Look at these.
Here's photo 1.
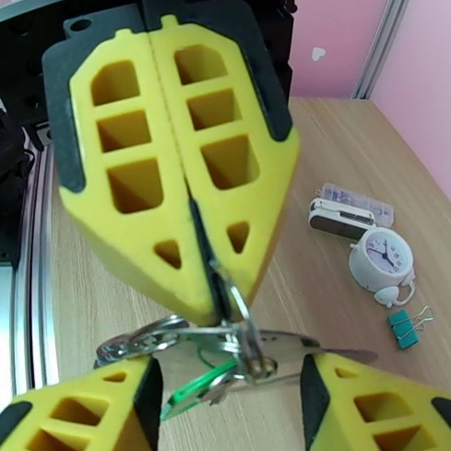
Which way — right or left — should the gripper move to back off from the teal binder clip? Left
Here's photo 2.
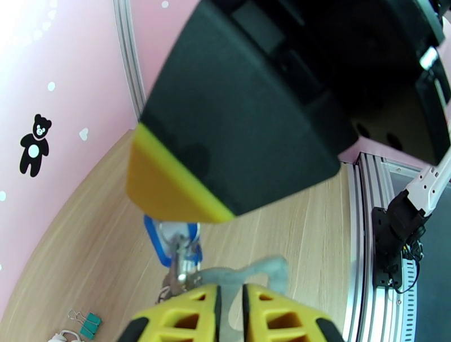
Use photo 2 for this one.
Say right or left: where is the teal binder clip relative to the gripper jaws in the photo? Left
